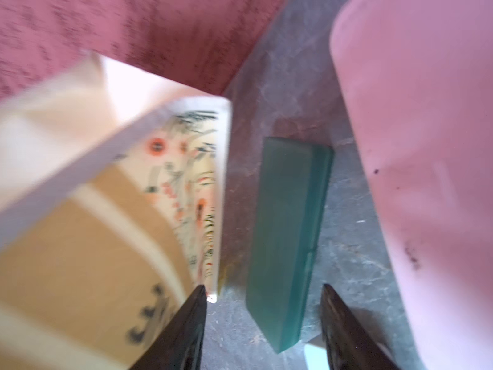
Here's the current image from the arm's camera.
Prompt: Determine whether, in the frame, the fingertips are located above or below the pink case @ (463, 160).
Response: below

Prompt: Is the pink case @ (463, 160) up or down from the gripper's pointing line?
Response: up

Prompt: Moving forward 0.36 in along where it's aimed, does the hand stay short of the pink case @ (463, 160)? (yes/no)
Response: yes

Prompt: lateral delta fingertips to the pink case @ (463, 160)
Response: 0.09 m right

